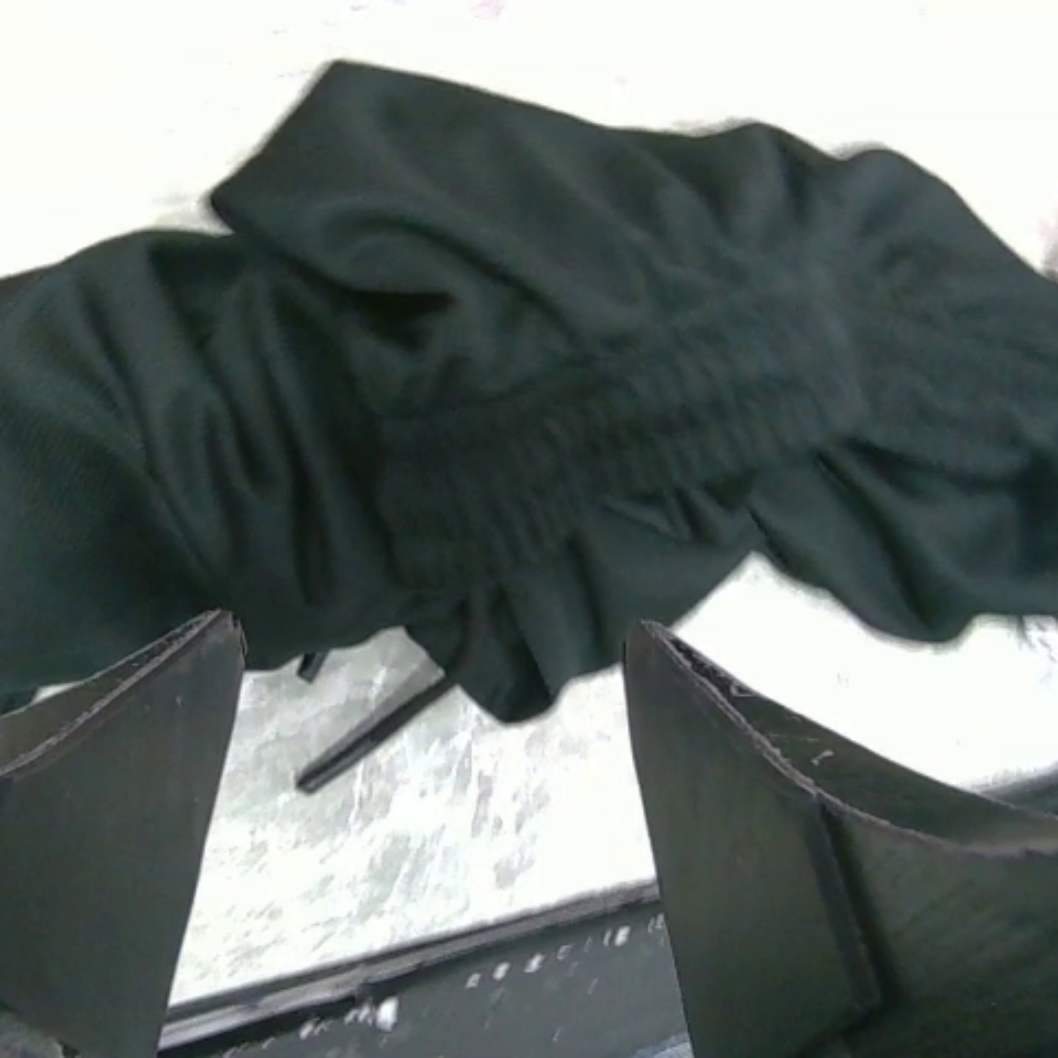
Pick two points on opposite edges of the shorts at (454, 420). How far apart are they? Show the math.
Physical span: about 17.8 cm
Edges: (420, 76), (483, 710)
Span in the image = sqrt((483 - 420)^2 + (710 - 76)^2) = 637 px
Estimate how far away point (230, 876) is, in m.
0.27
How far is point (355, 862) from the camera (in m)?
0.28
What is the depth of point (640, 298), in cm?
18.1
